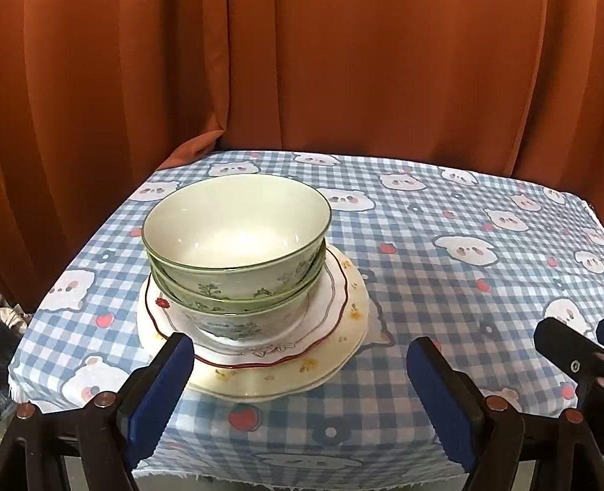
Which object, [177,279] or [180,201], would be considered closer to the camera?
[177,279]

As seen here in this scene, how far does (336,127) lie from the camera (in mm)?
640

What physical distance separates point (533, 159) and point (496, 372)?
2.242 feet

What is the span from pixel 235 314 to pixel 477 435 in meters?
0.143

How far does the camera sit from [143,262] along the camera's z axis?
1.146ft

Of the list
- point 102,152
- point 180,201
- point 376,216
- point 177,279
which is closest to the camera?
point 177,279

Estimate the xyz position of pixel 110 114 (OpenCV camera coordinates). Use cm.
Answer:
(-41.7, -29.0, 53.4)

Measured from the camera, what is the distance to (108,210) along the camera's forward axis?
0.672m

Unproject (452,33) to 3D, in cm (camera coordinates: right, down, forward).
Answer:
(31.6, -44.6, 47.6)

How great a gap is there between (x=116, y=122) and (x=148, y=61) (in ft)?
0.497

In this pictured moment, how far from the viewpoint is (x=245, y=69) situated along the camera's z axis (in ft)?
1.744

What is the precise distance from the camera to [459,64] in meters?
0.519

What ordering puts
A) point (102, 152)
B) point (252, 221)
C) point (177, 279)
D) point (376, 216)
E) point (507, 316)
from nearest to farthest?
point (177, 279), point (252, 221), point (507, 316), point (376, 216), point (102, 152)

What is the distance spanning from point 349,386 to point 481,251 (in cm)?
31.2

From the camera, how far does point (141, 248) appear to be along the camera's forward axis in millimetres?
372

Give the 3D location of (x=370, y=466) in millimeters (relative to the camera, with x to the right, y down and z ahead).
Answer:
(63, 199, 221)

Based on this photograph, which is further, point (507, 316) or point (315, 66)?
point (315, 66)

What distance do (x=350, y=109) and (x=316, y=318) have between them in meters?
0.518

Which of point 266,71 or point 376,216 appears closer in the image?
point 376,216

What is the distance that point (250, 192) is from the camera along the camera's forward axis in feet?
0.807

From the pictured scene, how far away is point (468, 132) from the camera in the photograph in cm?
62.3

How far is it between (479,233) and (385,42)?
0.414m

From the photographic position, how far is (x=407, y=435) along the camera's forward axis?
7.99 inches
